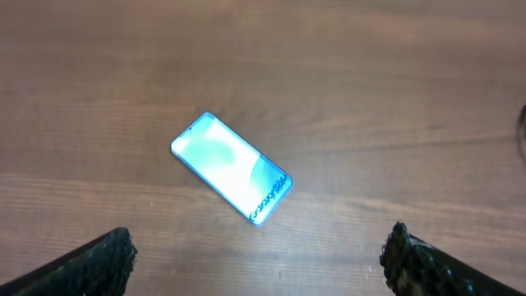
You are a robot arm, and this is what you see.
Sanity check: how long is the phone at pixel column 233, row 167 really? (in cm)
16.0 centimeters.
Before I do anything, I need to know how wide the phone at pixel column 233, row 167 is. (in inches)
3.0 inches.
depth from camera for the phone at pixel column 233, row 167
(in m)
0.350 meters.
